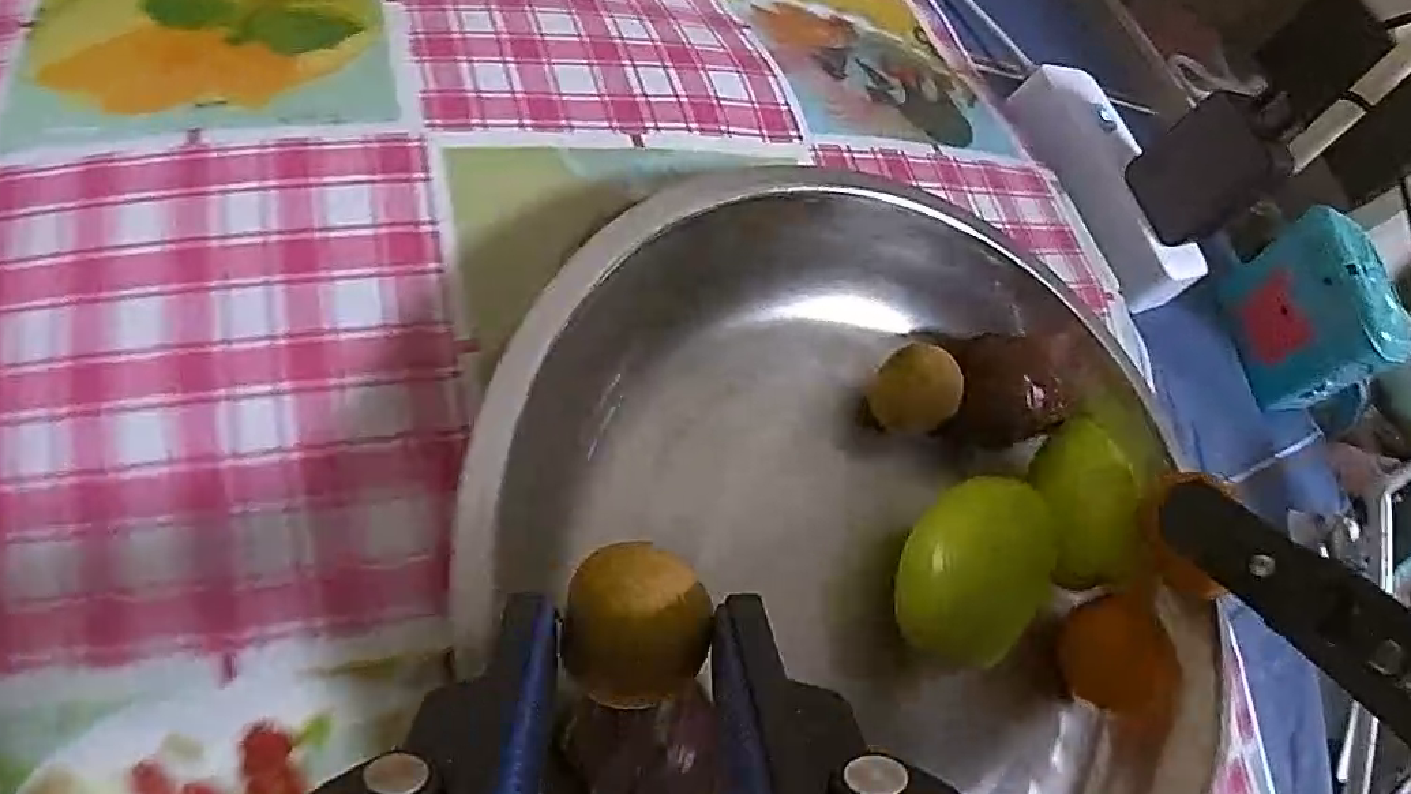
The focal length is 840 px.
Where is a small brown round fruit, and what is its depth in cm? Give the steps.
Position in the image: (916, 386)
Edges: (880, 427), (952, 355)
Apparent size = √((952 - 880)² + (427 - 355)²) = 102 px
True size ≈ 2.8 cm
Depth = focal length × true size / apparent size = 840 × 2.8 / 102 = 23.1 cm
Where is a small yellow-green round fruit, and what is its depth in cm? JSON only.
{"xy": [976, 565], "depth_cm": 18.4}
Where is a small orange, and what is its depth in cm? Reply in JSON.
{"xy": [1113, 644], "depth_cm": 19.8}
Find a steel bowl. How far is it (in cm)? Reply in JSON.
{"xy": [680, 379], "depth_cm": 21.0}
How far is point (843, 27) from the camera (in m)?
0.317
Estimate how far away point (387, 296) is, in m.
0.192
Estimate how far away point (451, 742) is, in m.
0.086
